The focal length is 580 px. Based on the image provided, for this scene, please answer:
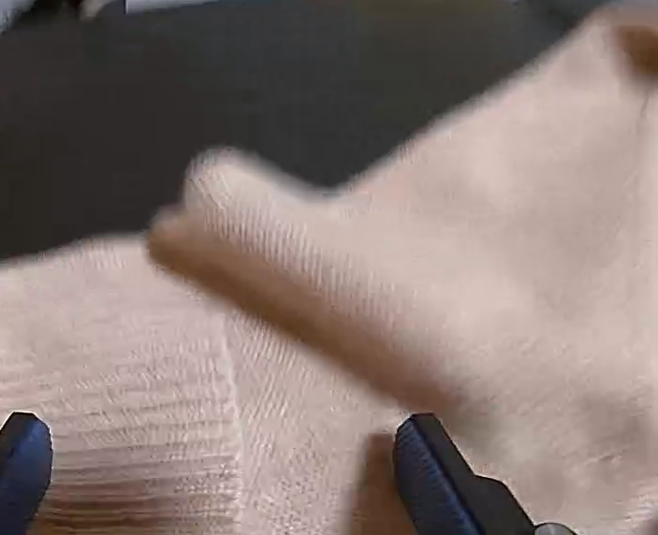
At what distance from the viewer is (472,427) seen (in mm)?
113

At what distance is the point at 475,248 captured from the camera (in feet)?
0.456

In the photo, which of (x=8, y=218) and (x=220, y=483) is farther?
(x=8, y=218)

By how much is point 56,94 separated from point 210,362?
173 millimetres

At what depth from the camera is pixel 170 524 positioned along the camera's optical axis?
0.322ft

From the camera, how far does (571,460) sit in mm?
108

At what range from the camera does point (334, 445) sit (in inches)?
4.48

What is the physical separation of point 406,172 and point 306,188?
3.4 centimetres

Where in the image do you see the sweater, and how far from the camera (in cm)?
(515, 284), 12.9 cm

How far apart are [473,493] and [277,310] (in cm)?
6.3

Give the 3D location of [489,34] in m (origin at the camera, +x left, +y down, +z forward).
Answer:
(-0.081, -0.111, 0.255)

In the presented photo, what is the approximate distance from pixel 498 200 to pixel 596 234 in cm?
2.9

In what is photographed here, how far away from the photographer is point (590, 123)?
0.570 ft

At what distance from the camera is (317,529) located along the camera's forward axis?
10.2 centimetres

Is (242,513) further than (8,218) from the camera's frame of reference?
No

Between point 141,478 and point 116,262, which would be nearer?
point 141,478

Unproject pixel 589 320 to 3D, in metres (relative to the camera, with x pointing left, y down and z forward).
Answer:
(-0.060, 0.012, 0.121)

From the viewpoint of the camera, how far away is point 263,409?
0.117 m
